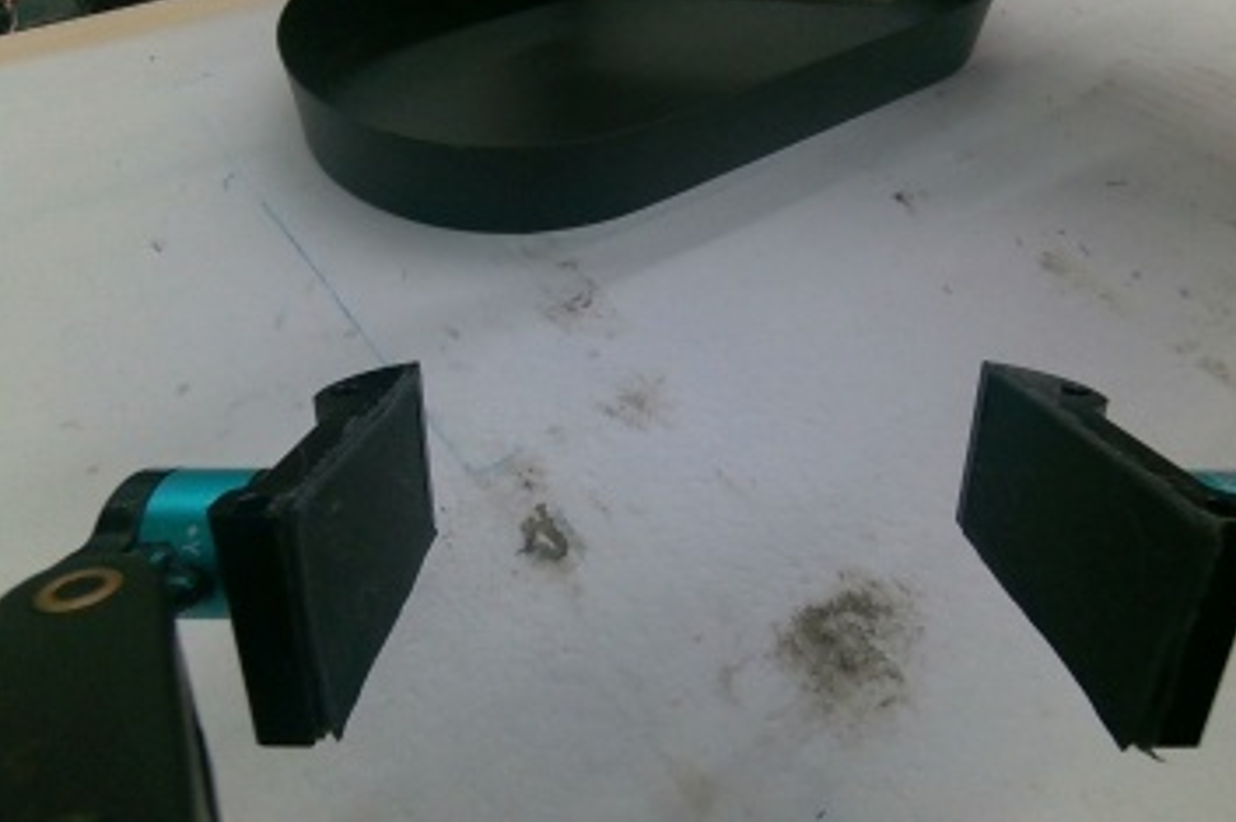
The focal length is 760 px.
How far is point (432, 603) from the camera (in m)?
0.159
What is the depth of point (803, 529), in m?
0.174
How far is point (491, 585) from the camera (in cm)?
16.2
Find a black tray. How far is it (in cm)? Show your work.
Position in the image: (519, 110)
Edge pixels: (299, 106), (873, 106)
Size in the image = 873 - 299 = 574 px
Physical size ≈ 20.0 cm
Depth = focal length * physical size / size in the image = 760 * 20.0 / 574 = 26.5 cm
